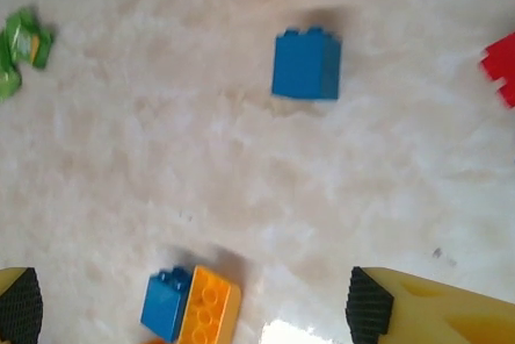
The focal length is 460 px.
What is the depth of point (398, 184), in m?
0.266
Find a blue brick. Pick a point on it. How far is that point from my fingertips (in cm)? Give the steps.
Where the fingertips would meet: pixel (195, 290), depth ≈ 9.3 cm
Blue brick: pixel (167, 289), depth ≈ 32.8 cm
Ahead = object depth - fingertip depth = 32.8 - 9.3 = 23.5 cm
Right of the fingertips ≈ -1.9 cm
Down from the fingertips ≈ 8.8 cm
Distance = sqrt(ahead^2 + right^2 + down^2) = sqrt(23.5^2 + (-1.9)^2 + 8.8^2) = 25.2 cm
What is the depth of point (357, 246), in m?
0.278
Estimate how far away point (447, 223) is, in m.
0.248
